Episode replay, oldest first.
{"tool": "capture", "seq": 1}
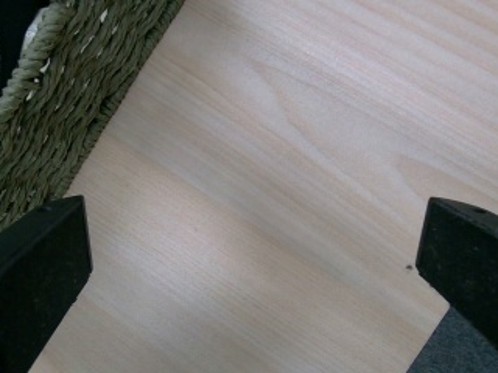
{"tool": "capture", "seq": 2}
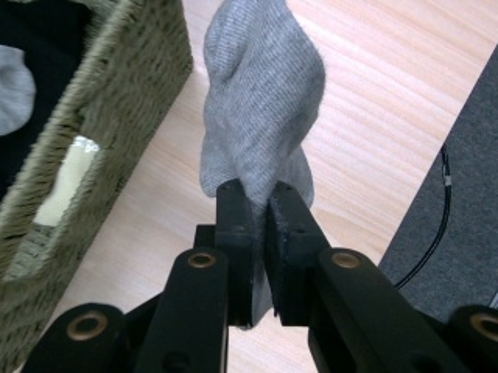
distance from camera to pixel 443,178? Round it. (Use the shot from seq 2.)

93 centimetres

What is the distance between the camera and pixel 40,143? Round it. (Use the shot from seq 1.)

13 centimetres

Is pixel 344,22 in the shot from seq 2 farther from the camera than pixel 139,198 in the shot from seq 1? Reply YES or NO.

YES

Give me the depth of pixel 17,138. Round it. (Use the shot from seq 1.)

12 centimetres

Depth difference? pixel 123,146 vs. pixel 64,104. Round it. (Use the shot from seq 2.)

7 centimetres

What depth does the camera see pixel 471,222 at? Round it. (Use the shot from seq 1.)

8 centimetres

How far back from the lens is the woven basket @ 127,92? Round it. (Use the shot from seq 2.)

17 centimetres

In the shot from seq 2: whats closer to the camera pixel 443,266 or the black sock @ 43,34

The black sock @ 43,34

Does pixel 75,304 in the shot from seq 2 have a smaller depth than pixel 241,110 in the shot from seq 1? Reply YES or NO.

NO

